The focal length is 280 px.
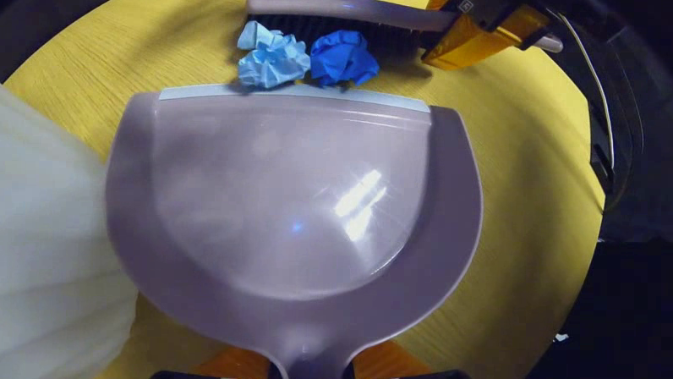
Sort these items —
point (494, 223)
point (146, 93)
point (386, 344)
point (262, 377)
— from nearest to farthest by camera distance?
point (262, 377)
point (386, 344)
point (146, 93)
point (494, 223)

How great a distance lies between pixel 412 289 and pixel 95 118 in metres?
0.292

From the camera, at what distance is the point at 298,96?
17.3 cm

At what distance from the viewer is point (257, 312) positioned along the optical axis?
12.3 centimetres

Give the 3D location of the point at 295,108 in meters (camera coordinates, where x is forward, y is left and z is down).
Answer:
(0.172, 0.026, -0.062)

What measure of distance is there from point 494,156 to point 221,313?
256 mm

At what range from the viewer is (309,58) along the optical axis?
17.2 centimetres

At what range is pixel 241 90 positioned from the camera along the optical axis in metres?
0.166

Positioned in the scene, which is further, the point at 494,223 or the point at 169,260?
the point at 494,223

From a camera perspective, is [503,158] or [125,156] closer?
[125,156]

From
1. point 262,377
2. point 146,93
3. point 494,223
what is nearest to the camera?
point 262,377

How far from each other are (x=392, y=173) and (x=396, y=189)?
0.48 inches

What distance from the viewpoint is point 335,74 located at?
0.171m

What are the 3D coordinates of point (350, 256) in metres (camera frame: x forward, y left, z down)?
(0.157, -0.009, 0.045)

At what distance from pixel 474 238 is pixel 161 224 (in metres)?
0.184

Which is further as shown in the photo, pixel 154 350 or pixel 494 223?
pixel 494 223

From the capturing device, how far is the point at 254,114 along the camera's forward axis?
6.55 inches

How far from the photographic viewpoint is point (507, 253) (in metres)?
0.201

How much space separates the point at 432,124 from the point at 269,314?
0.592ft

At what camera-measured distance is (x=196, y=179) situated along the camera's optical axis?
0.152m

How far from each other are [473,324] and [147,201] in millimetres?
263

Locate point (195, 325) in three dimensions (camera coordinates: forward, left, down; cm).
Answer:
(9.5, 6.3, 6.8)

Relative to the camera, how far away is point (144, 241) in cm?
11.8
